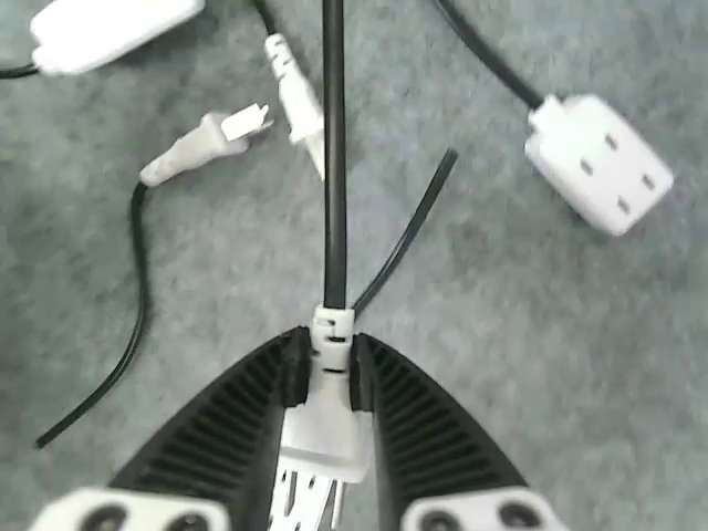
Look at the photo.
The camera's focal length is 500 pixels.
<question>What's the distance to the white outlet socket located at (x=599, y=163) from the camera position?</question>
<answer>Around 182 mm.</answer>
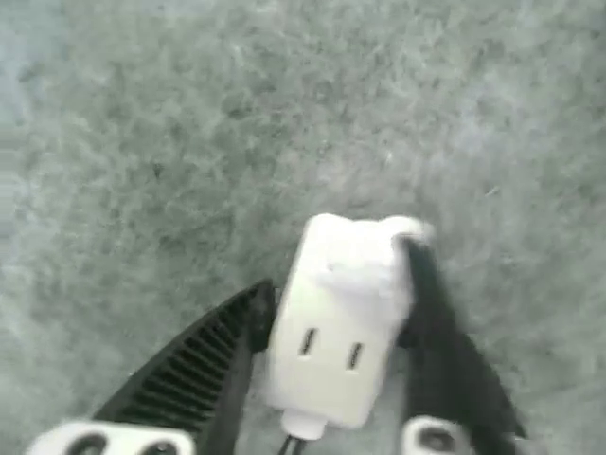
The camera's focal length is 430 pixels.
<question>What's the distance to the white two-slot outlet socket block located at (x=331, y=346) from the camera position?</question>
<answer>Around 111 mm.</answer>
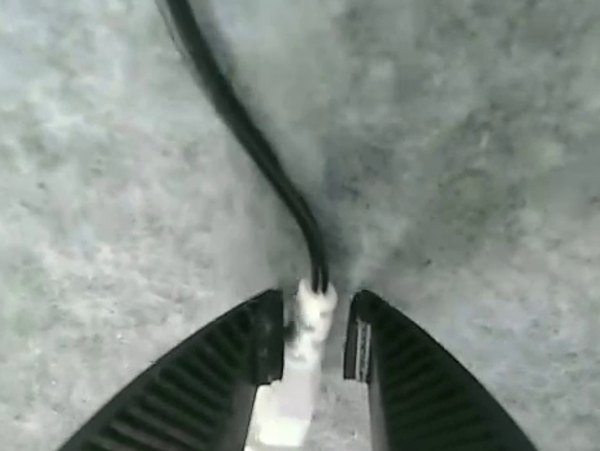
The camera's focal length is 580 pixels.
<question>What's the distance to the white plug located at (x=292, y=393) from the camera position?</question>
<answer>Around 139 mm.</answer>
